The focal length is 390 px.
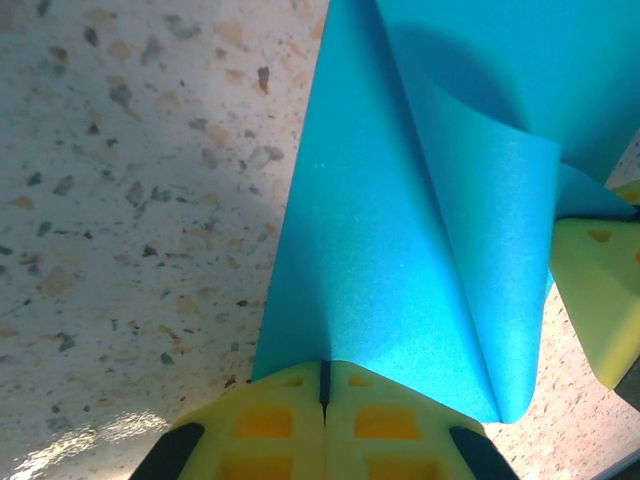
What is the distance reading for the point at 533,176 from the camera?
0.093 m

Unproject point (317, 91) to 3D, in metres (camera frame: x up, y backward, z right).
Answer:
(0.024, -0.064, 0.000)

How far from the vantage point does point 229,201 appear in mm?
65

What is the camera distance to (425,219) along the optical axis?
85 mm

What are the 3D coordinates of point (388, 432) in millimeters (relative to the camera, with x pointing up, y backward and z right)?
(-35, -71, 13)

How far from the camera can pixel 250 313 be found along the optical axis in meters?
0.077

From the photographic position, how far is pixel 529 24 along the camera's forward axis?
0.249 feet

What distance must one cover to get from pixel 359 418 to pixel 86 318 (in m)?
0.049

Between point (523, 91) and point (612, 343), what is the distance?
61mm

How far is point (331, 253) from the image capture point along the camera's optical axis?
78 mm

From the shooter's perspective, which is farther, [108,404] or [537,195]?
[537,195]

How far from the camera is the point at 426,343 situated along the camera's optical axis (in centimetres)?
10.5

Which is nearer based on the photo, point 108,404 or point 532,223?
point 108,404

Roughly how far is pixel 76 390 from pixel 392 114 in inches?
2.94

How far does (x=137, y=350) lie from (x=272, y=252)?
0.030 meters

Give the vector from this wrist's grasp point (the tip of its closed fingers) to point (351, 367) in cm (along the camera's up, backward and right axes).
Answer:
(0.7, 0.9, 0.6)

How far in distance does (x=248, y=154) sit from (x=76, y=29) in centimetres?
2.7

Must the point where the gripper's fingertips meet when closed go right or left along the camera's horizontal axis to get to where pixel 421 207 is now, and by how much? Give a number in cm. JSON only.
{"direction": "right", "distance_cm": 2.0}

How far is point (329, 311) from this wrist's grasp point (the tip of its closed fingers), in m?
0.020

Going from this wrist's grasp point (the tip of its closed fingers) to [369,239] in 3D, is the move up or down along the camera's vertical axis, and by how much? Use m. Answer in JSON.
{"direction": "up", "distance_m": 0.034}

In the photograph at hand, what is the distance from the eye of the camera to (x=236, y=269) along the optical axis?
71 millimetres

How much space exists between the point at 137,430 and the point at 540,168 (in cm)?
10.6

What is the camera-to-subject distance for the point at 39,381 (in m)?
0.064

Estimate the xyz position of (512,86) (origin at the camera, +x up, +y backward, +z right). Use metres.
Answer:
(0.032, -0.081, 0.040)

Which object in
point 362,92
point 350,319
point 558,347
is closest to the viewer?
point 362,92

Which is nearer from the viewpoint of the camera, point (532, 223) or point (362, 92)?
point (362, 92)

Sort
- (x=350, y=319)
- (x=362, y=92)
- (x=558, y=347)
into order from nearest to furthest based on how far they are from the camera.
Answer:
(x=362, y=92) < (x=350, y=319) < (x=558, y=347)
